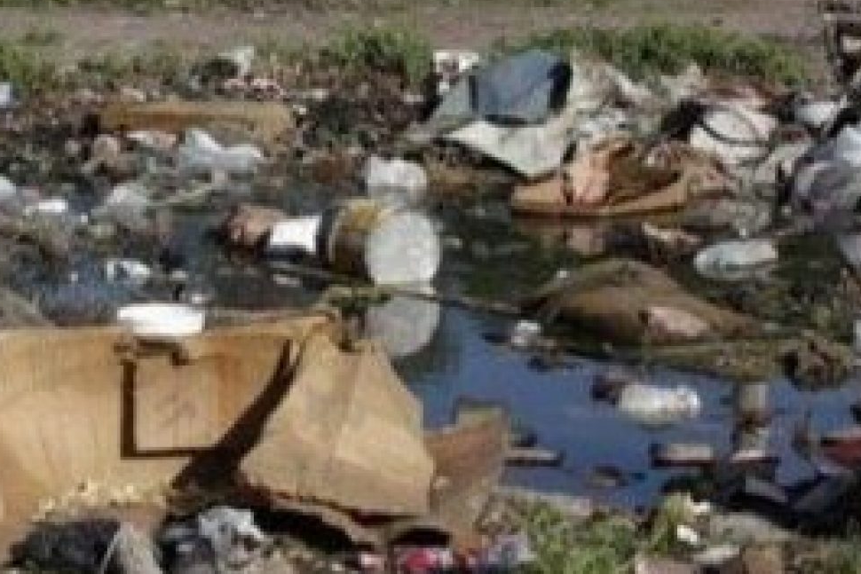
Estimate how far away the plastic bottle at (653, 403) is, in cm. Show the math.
Opposite edges: (614, 401), (703, 407)
Real span ≈ 28.5 cm
Span in the image = √((703 − 614)² + (407 − 401)²) = 89 px
Focal length ≈ 3290 px
Depth = focal length × real span / span in the image = 3290 × 28.5 / 89 = 1053.5 cm
